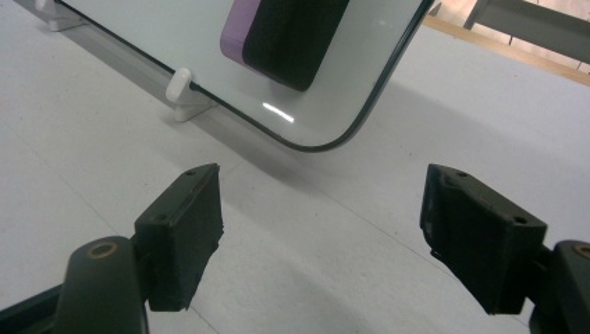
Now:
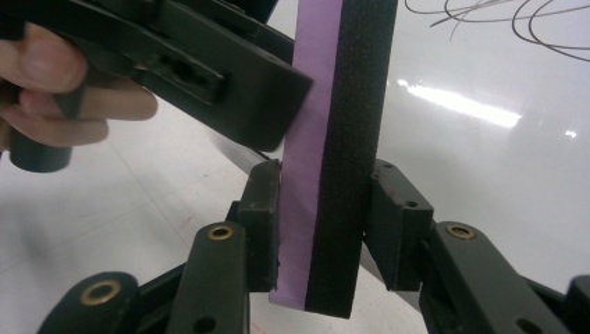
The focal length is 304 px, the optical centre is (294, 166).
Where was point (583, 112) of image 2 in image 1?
out of view
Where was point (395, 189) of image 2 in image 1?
on the gripper
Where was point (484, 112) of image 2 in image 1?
out of view
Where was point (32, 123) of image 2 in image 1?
out of view
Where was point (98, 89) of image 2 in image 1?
out of view
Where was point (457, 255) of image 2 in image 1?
on the gripper
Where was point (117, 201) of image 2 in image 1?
out of view
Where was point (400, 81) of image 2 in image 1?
out of view
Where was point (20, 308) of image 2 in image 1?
out of view
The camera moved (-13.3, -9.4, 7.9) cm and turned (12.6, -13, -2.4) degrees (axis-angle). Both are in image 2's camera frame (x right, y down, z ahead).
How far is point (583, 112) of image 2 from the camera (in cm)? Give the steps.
In image 1: out of view, so can't triangulate
Estimated depth ~ 14.4 cm
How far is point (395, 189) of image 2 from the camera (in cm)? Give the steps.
In image 1: it moves with the camera, so can't triangulate
Estimated depth ~ 7.8 cm
